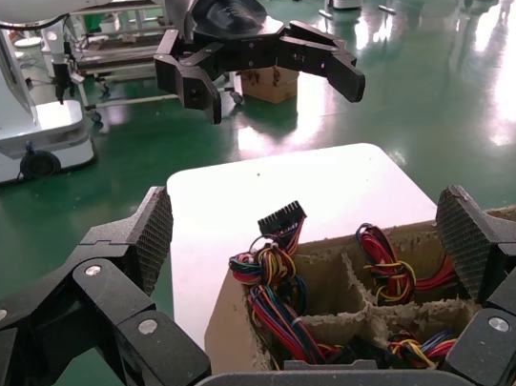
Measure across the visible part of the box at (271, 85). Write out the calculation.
True size ~ 42.2 cm
Edges: (241, 85), (297, 85)
Size in pixels = 297 - 241 = 56 px
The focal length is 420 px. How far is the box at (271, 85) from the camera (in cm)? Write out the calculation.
Depth = focal length * true size / size in pixels = 420 * 42.2 / 56 = 316.5 cm
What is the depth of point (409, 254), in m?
0.46
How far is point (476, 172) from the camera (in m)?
2.33
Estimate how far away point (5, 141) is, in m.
2.06
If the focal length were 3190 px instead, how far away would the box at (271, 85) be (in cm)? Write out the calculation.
Depth = focal length * true size / size in pixels = 3190 * 42.2 / 56 = 2403.9 cm
